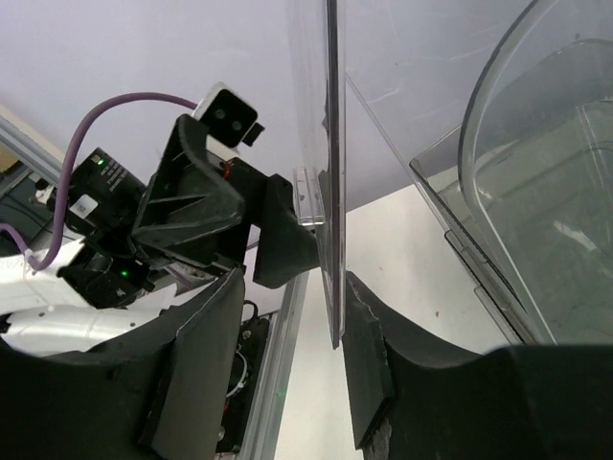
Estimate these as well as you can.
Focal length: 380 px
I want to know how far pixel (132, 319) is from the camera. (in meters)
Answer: 0.45 m
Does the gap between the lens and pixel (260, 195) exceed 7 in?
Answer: yes
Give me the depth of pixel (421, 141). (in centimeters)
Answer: 58 cm
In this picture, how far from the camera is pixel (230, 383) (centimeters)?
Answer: 53 cm
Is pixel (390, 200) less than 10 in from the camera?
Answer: no
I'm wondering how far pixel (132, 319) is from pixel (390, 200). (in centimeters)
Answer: 42 cm
